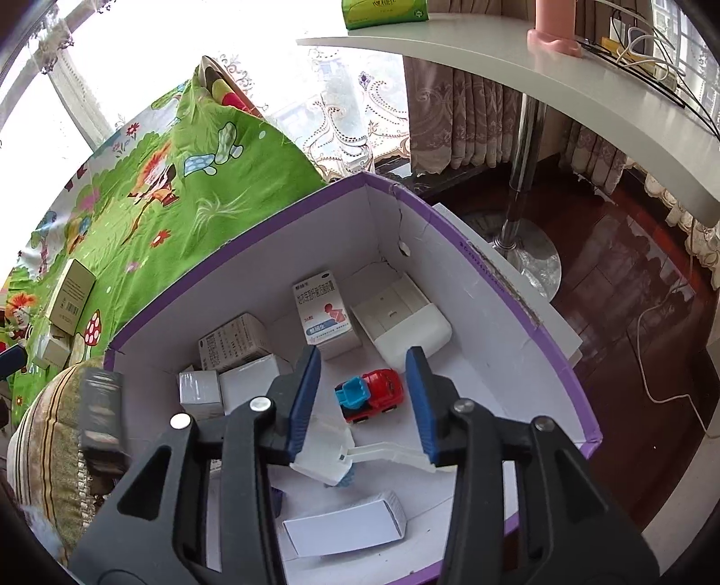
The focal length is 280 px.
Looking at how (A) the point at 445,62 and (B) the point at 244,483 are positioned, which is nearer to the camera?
(B) the point at 244,483

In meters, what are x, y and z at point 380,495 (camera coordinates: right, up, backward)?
(0.012, -0.164, -0.163)

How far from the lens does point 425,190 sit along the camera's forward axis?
0.919 metres

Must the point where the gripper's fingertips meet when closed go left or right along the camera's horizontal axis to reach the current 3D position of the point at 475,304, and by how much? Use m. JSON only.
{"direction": "right", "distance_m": 0.072}

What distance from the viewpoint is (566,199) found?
0.970 metres

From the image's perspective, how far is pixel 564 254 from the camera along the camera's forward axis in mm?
845

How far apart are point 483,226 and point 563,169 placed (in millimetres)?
666

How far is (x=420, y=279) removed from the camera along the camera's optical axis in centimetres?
24.3

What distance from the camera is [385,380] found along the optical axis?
0.622 ft

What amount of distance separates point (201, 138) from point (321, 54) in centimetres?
38.8

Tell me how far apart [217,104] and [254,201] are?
6.95 inches

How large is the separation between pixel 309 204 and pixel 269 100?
59.2cm

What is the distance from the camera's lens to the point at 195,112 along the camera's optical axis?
0.314 m

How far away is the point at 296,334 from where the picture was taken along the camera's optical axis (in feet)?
0.881

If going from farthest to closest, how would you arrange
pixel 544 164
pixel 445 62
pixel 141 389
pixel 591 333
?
pixel 544 164
pixel 591 333
pixel 141 389
pixel 445 62

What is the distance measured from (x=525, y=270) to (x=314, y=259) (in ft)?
2.519

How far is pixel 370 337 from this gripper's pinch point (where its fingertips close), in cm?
12.1

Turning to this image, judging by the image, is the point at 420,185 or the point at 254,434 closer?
the point at 254,434

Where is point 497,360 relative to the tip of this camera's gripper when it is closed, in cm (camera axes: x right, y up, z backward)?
(9.2, -2.0, -4.3)

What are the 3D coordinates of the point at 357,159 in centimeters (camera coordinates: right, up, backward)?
(-1.9, 34.7, -75.1)

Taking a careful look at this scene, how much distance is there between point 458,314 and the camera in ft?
0.667

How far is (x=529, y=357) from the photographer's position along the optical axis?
13.1 centimetres

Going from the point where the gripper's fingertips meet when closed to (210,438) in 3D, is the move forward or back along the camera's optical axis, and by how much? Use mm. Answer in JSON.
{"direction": "back", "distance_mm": 70}

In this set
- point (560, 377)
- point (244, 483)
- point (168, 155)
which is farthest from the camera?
point (168, 155)

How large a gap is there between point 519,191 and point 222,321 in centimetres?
66.2

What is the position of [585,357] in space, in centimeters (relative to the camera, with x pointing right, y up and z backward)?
(69.9, -24.8, -64.5)

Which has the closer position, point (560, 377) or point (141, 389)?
point (560, 377)
